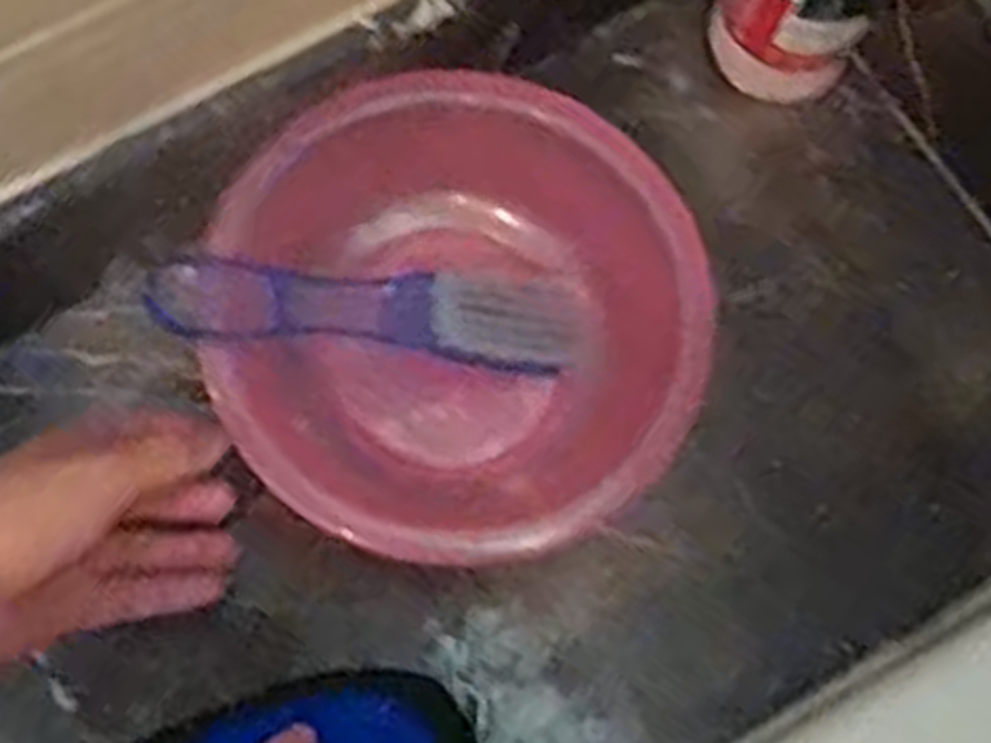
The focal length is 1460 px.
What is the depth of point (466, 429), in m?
0.55
